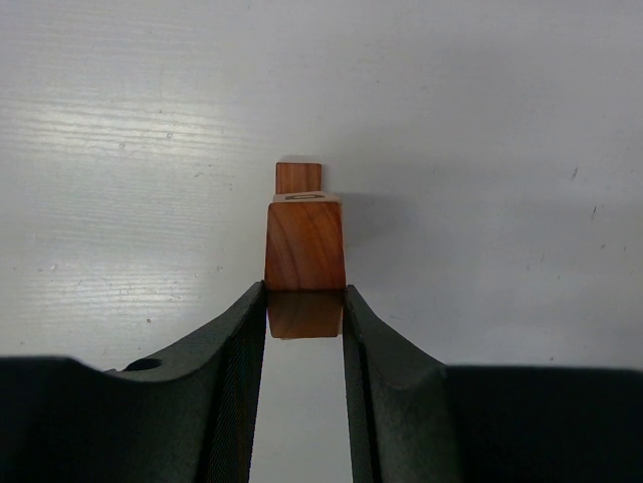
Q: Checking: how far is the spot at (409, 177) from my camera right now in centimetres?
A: 27.9 cm
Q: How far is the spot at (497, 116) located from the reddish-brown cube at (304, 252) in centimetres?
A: 19.4 cm
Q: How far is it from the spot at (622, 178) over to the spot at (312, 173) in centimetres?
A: 23.9 cm
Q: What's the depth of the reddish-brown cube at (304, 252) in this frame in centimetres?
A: 17.1 cm
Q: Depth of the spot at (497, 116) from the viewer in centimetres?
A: 27.7 cm
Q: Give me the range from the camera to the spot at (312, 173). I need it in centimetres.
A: 25.8 cm
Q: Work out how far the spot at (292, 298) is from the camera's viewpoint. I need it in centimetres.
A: 16.7 cm
